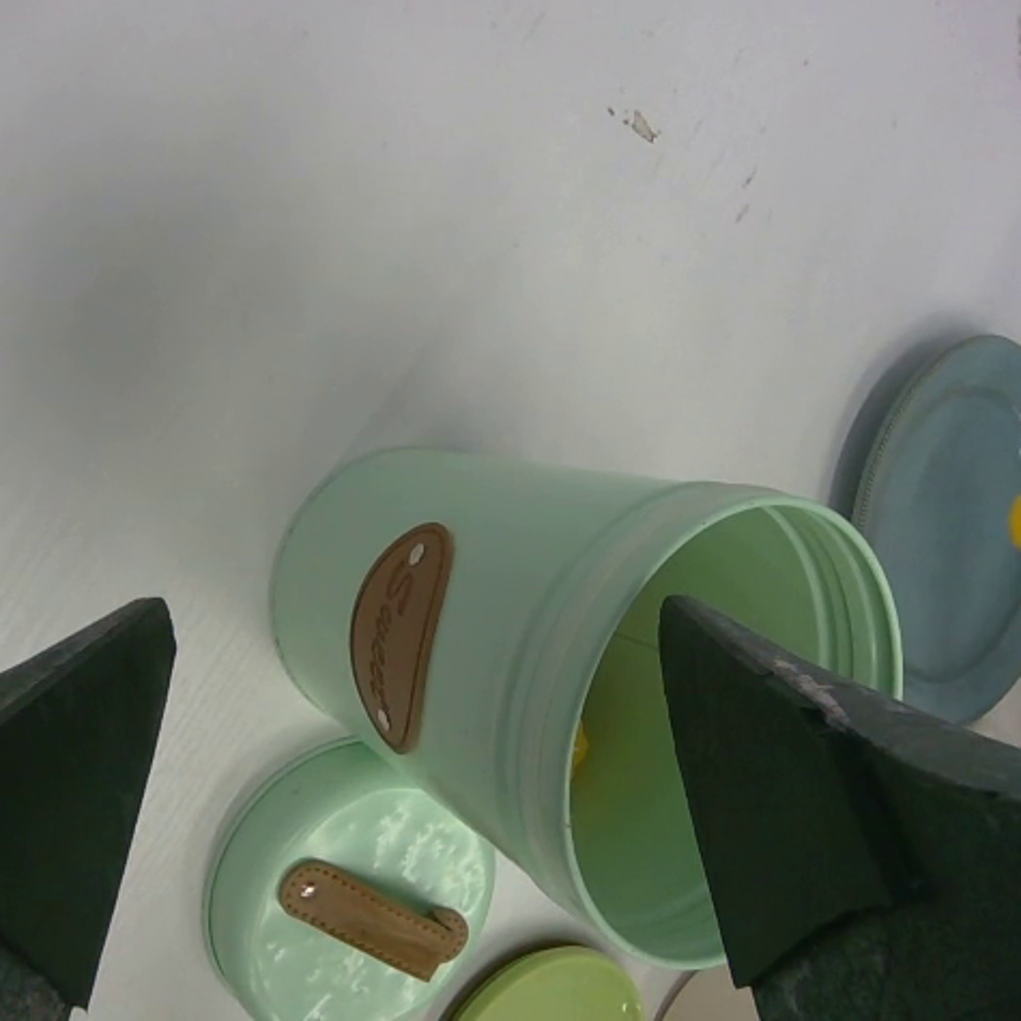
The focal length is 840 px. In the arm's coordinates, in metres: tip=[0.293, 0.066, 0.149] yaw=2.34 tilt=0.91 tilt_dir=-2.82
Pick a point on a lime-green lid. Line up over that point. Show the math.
Lime-green lid: at (574, 983)
Where the gripper would land: (206, 531)
Error right in the picture ≈ 0.150 m
Error up in the picture ≈ -0.203 m
Picture right, in the arm's axes = (cos(yaw), sin(yaw)) = (cos(2.34), sin(2.34)) = (-0.696, 0.718)
Picture up, in the arm's axes = (-sin(yaw), cos(yaw)) = (-0.718, -0.696)
Move = error right × picture right + error up × picture up = 0.150 × (-0.696, 0.718) + (-0.203) × (-0.718, -0.696) = (0.041, 0.249) m
Target = tip + move = (0.293, 0.066) + (0.041, 0.249) = (0.334, 0.315) m
Distance to move = √(0.041² + 0.249²) = 0.252 m
Lined up to begin with (within 0.02 m)? 0.252 ≥ 0.02, so no
